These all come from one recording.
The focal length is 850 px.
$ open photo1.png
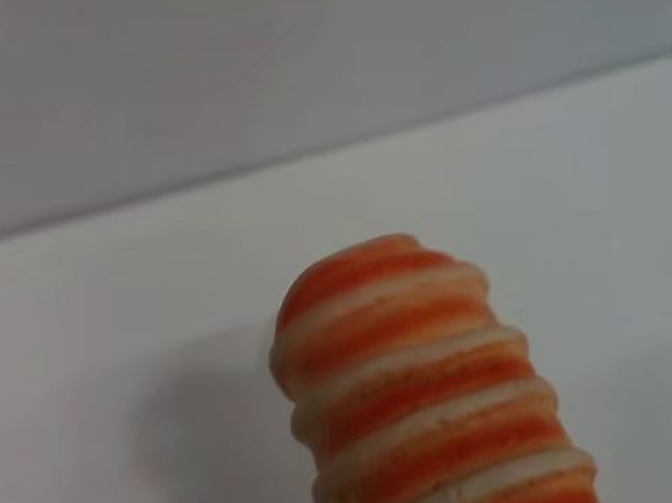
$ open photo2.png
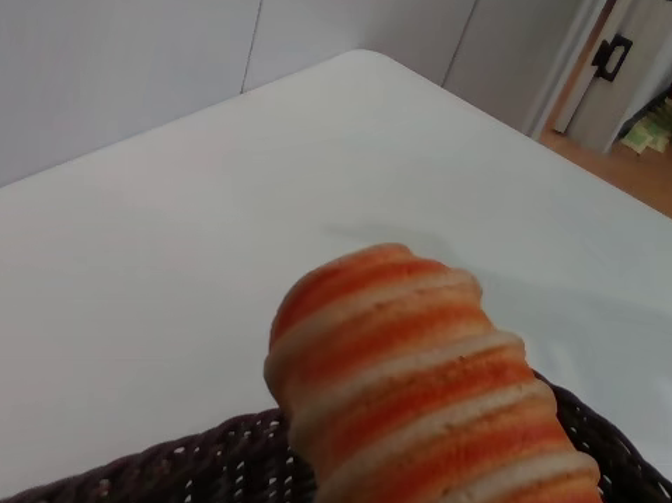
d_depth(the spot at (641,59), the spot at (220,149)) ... 1541 mm
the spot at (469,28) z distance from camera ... 1001 mm
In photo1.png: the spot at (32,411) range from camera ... 285 mm
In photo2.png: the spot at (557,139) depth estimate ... 2362 mm
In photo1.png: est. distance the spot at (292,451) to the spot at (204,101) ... 123 mm
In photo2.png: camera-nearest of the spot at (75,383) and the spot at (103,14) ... the spot at (75,383)
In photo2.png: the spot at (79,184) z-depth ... 534 mm
